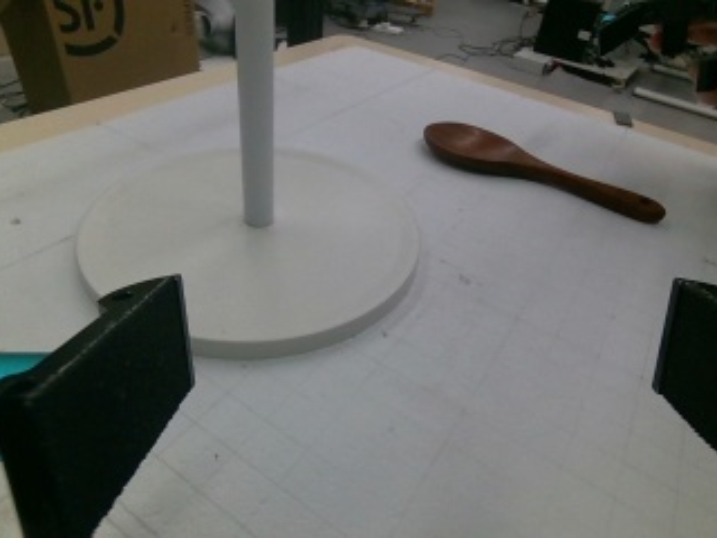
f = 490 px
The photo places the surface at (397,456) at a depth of 7.9 inches.
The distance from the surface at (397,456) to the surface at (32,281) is 8.4 inches.
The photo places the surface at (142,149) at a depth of 15.6 inches.
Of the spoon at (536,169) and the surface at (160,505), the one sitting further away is the spoon at (536,169).
